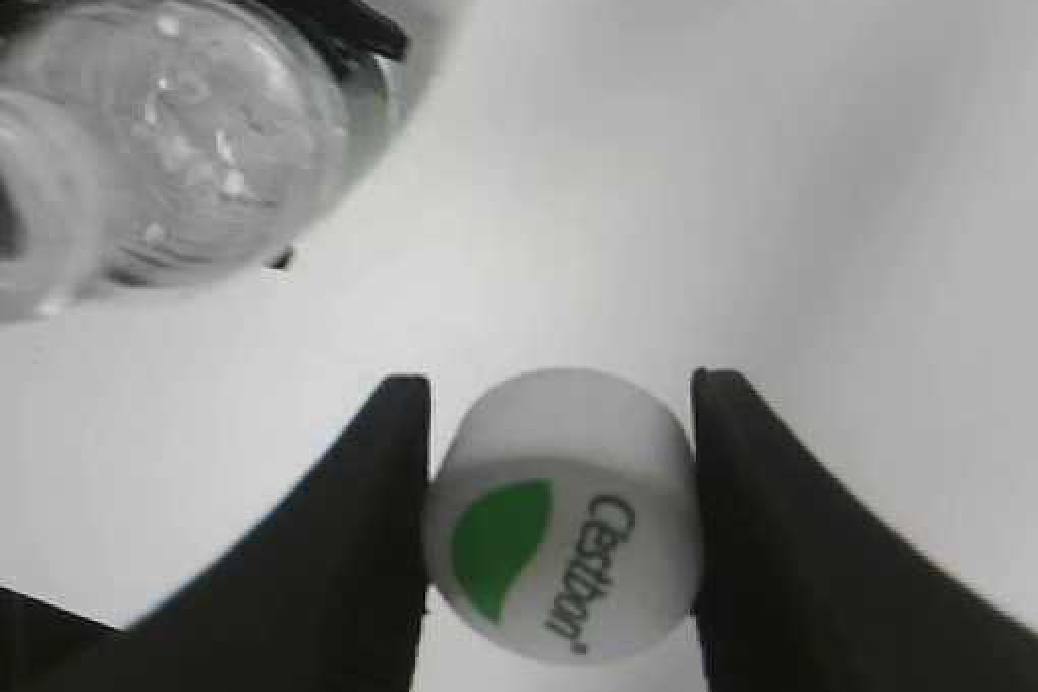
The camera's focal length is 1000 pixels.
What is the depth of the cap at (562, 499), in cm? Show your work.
Physical span ~ 3.2 cm
Edges: (562, 369), (562, 664)
Span in pixels = 664 - 369 = 295 px
Distance from the camera = focal length * physical span / span in pixels = 1000 * 3.2 / 295 = 10.8 cm
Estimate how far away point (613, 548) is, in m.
0.103
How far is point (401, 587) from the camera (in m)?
0.098
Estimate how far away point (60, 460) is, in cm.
30.8
